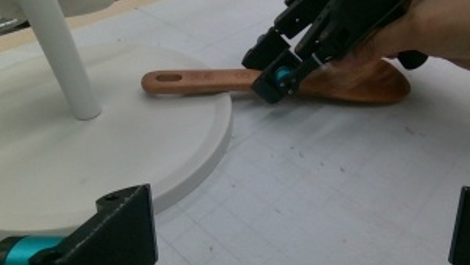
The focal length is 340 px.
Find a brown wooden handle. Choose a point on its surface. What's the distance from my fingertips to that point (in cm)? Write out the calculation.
Where the fingertips would meet: pixel (301, 203), depth ≈ 11.2 cm
Brown wooden handle: pixel (162, 82), depth ≈ 25.7 cm
Ahead = object depth − fingertip depth = 25.7 − 11.2 = 14.5 cm
Right of the fingertips ≈ -9.2 cm
Down from the fingertips ≈ -8.3 cm
Total distance = √(ahead² + right² + down²) = √(14.5² + (-9.2)² + (-8.3)²) = 19.1 cm
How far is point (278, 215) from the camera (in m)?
0.205
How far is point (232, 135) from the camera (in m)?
0.252
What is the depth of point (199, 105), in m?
0.258
